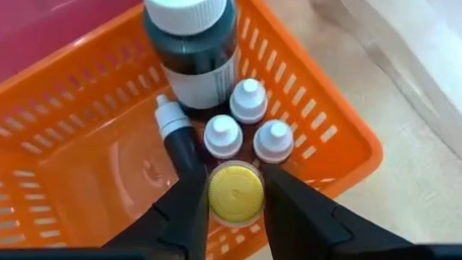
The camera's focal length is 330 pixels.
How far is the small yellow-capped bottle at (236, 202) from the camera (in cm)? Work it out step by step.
Actual size ≈ 1.9 cm
Endpoints: (236, 161), (236, 227)
Size in pixels = 227 - 161 = 66 px
Depth = focal length · actual size / size in pixels = 330 · 1.9 / 66 = 9.5 cm
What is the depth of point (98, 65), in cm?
15.6
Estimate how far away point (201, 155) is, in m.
0.164
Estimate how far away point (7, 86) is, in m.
0.140
